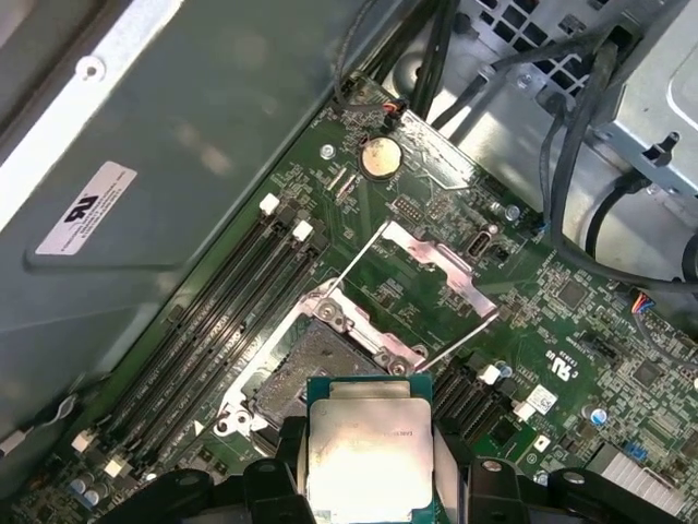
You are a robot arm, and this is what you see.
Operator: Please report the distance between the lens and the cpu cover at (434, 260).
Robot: 22.3 cm
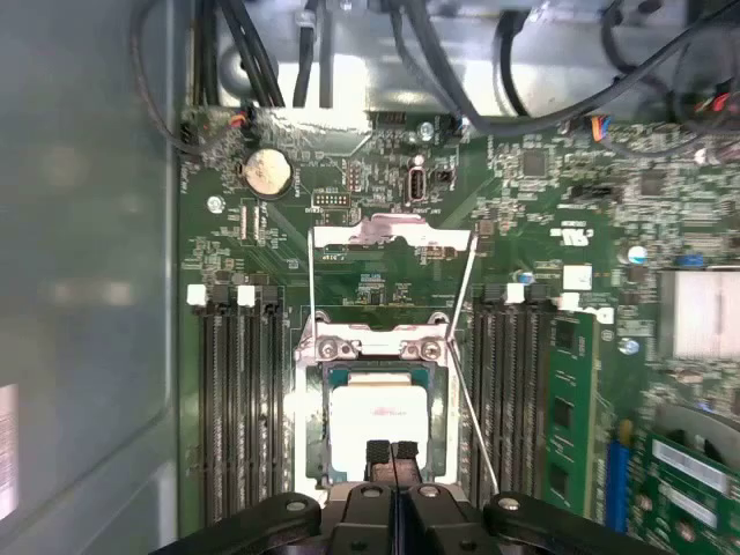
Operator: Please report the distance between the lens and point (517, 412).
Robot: 21.3 cm
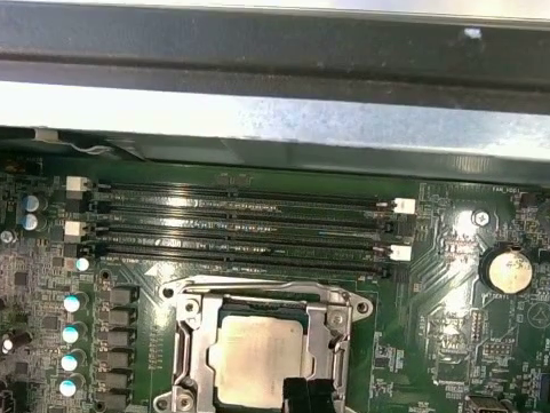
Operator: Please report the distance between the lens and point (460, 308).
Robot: 21.3 cm
